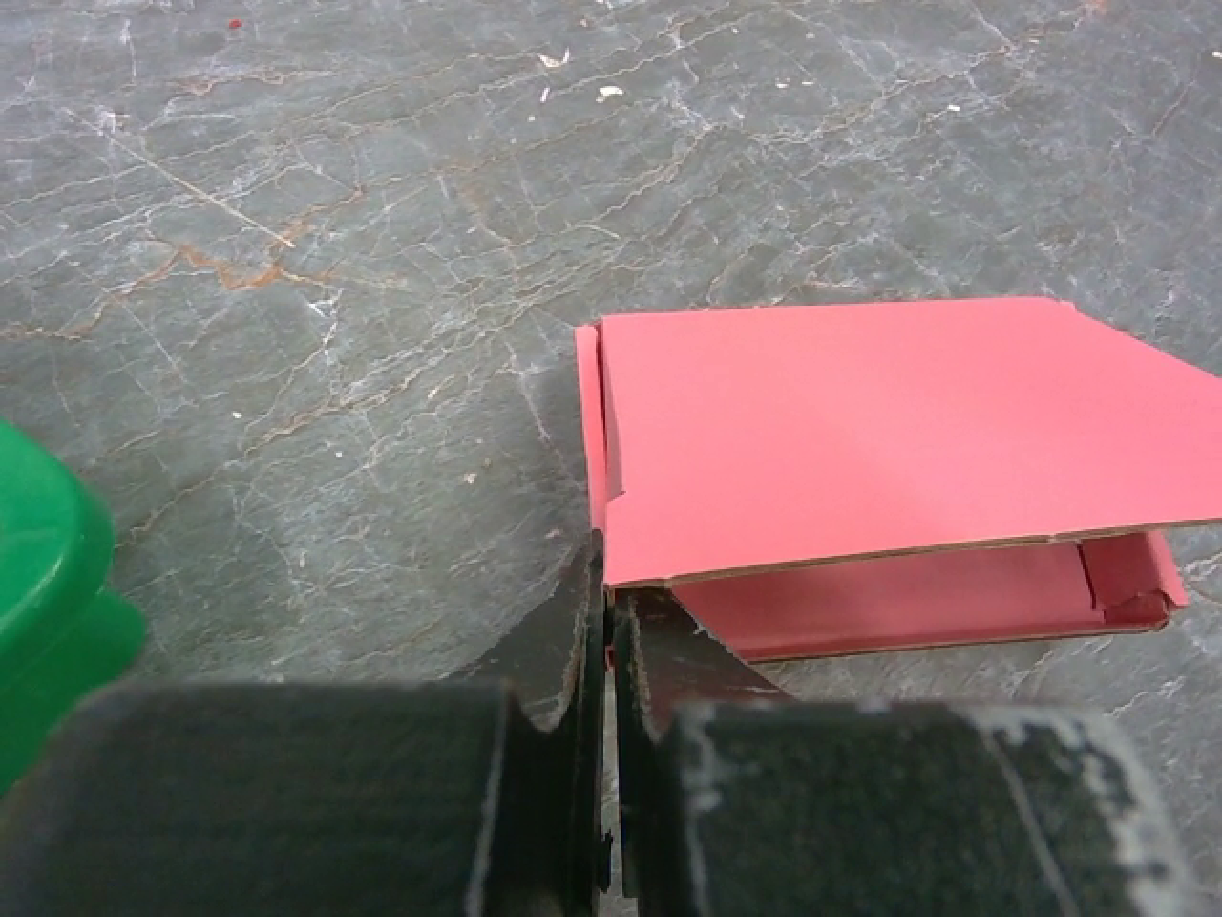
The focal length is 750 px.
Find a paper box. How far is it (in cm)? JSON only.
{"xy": [875, 476], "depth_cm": 11.8}
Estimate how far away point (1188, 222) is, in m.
0.266
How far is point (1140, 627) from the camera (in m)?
0.167
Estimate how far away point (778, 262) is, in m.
0.236
